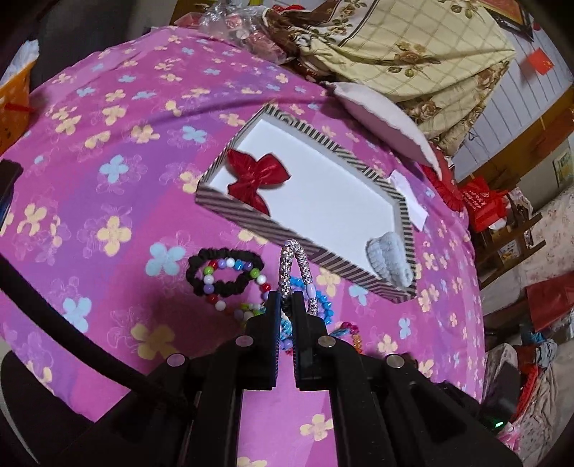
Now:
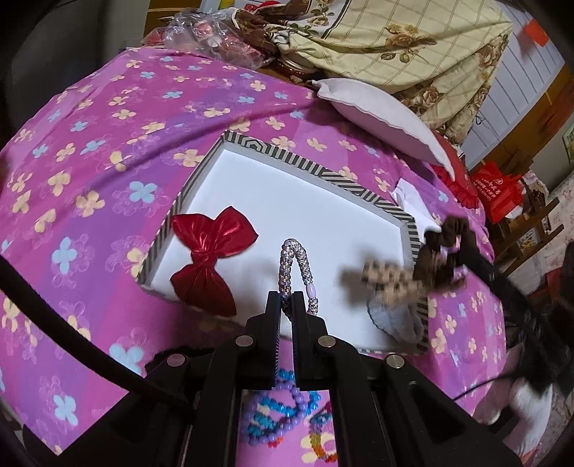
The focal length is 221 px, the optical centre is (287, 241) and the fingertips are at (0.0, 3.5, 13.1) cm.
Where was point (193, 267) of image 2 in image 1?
[244, 184]
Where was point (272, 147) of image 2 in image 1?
[300, 123]
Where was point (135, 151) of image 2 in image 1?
[188, 104]
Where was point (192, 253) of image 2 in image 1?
[241, 177]
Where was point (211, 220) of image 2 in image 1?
[255, 160]
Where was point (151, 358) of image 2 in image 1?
[193, 255]
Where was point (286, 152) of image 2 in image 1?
[310, 129]
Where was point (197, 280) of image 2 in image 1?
[245, 193]
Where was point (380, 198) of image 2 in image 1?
[378, 176]
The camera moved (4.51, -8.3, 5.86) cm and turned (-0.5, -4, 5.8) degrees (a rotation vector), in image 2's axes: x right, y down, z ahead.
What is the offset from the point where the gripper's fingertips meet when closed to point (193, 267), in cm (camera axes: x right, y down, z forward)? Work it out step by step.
In image 1: (244, 184)
Lens distortion: small
Corrected for the turn = (244, 184) rotated by (0.5, 4, -5.8) degrees = (254, 186)
Shift in y = 186 − 267 = -81 px
Pixels from centre = 186 − 241 = -55 px
Depth = (focal length × move down − pixels from centre × move ahead) / shift = (221 × (-8.3) − (-55) × 5.86) / (-81) = (-1834.3 − (-322.3)) / (-81) = -1512 / (-81) = 18.7 cm
Right of the camera ≈ -8.5 cm
Down from the camera ≈ 2.4 cm
Offset = (right, down, depth) − fingertips = (-8.5, 2.4, 18.7) − (0.0, 3.5, 13.1) = (-8.5, -1.1, 5.6) cm
Between the fingers? no
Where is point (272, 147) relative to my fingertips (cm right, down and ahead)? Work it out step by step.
In image 1: (300, 123)
Lens distortion: noticeable, but triangulation still works here
Corrected for the turn = (300, 123) rotated by (0.5, 4, -5.8) degrees = (303, 118)
Shift in x = 303 − 272 = 31 px
Pixels from centre = 303 − 287 = 16 px
Depth = (focal length × move right − pixels from centre × move ahead) / shift = (221 × 4.51 − 16 × 5.86) / 31 = (996.71 − 93.76) / 31 = 902.95 / 31 = 29.1 cm
Right of the camera ≈ -2.1 cm
Down from the camera ≈ -13.2 cm
Offset = (right, down, depth) − fingertips = (-2.1, -13.2, 29.1) − (0.0, 3.5, 13.1) = (-2.1, -16.7, 16.0) cm
Between the fingers? no
